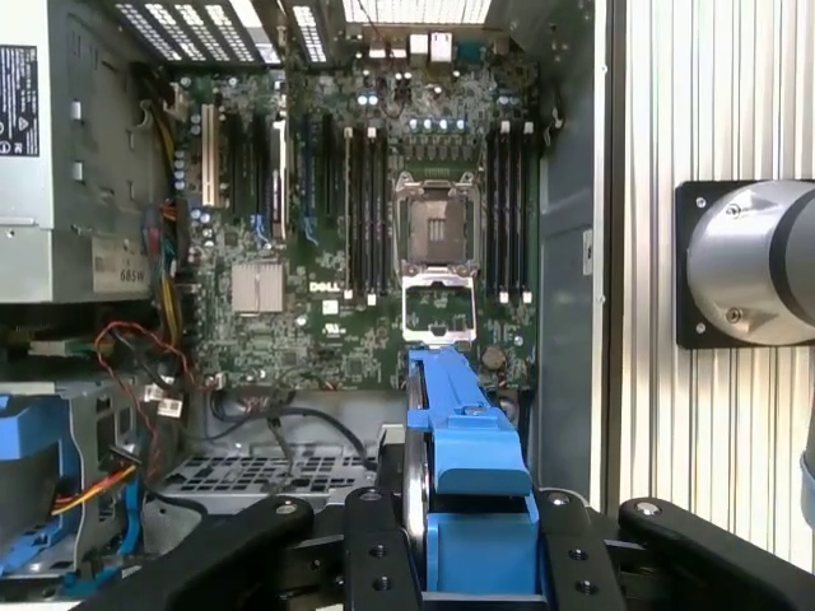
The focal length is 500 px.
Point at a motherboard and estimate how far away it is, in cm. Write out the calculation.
Position in the image: (361, 197)
Opposite edges: (189, 224), (537, 220)
Apparent span = sqrt((537 - 189)**2 + (224 - 220)**2) = 348 px
Physical span ~ 30.6 cm
Depth = focal length * physical span / apparent span = 500 * 30.6 / 348 = 44.0 cm
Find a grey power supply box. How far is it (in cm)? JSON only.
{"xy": [80, 149], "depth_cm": 31.9}
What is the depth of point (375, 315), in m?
0.448
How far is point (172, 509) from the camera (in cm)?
36.9
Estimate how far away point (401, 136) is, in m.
0.440
